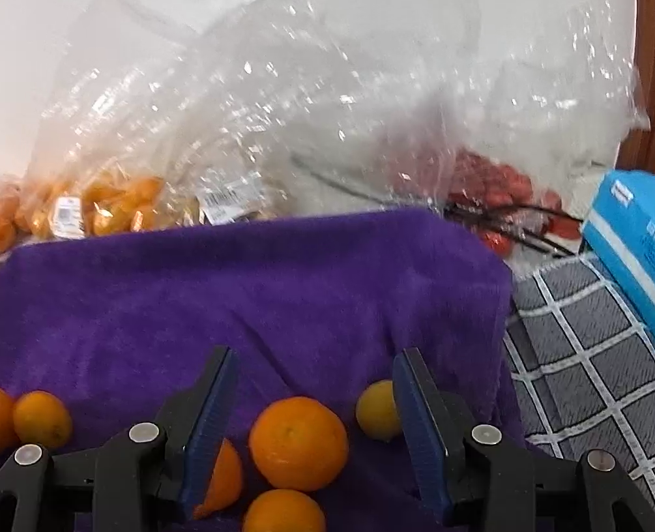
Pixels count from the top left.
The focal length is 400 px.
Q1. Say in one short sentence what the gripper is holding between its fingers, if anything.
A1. The gripper isn't holding anything between its fingers.

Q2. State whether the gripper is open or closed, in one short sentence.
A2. The gripper is open.

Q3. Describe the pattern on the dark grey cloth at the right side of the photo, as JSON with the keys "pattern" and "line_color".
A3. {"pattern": "checked grid", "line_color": "white"}

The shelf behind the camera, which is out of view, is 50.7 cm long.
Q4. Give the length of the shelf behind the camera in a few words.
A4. 50.7 cm long

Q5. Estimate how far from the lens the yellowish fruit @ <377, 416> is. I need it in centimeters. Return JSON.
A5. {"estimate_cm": 16.3}

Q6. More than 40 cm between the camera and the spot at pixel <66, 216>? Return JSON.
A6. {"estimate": false}

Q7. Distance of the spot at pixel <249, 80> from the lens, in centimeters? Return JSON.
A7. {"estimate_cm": 25.8}

